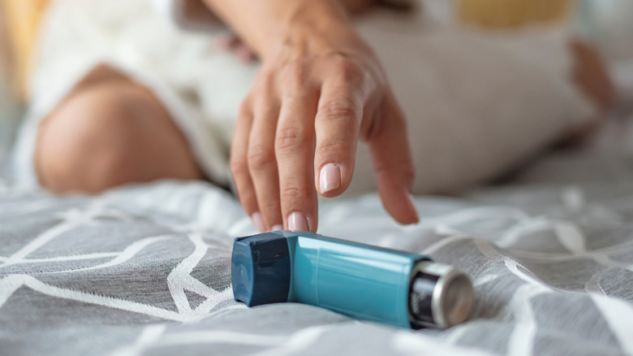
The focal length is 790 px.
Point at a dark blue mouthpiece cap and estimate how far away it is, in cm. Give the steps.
Pixel: (260, 267)
Opposite edges: (258, 305), (263, 233)
Apparent size = √((263 − 258)² + (305 − 233)²) = 72 px
Actual size ≈ 2.3 cm
Distance from the camera = focal length × actual size / apparent size = 790 × 2.3 / 72 = 25.2 cm
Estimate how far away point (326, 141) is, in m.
0.280
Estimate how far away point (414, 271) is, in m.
0.234
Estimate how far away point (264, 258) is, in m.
0.253
